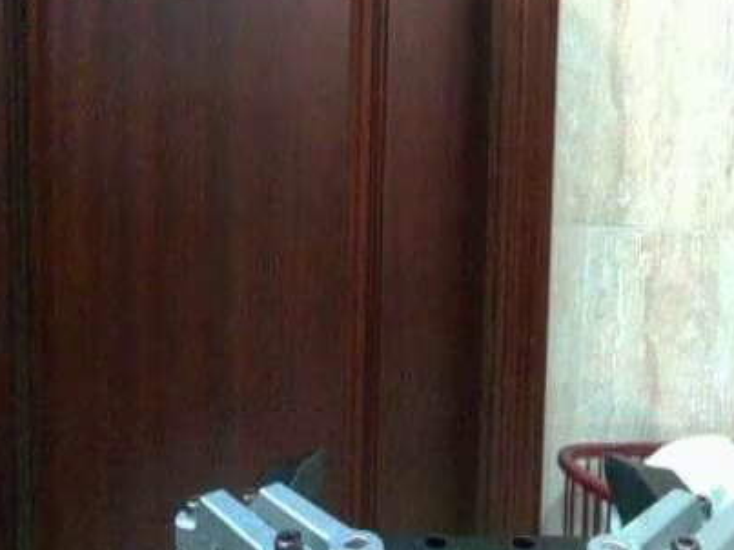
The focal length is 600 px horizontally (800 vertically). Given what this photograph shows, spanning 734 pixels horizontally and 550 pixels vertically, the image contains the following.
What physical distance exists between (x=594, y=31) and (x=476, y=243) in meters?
0.237

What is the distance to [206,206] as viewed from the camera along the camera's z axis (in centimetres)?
75.2

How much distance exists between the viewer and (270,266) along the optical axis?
0.762 meters

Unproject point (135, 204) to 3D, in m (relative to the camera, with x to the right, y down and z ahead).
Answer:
(-0.274, -0.064, 0.746)

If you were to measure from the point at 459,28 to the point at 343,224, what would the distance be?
24.4 centimetres

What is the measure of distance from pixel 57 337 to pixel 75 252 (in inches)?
3.12

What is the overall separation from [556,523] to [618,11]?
1.539 feet

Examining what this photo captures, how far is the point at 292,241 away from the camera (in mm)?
764

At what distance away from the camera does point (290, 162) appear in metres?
0.759

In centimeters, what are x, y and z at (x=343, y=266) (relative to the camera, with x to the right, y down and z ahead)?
(-2.8, -0.9, 77.0)

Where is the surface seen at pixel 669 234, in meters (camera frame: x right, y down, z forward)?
(0.367, -0.038, 0.683)

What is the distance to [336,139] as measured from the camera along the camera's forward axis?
762 mm

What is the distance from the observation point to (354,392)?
2.515 feet

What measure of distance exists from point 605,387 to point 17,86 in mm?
740

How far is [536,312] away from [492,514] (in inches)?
7.55

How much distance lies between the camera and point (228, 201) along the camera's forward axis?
755 millimetres

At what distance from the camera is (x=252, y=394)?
76.2 cm

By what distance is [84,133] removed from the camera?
2.424 feet
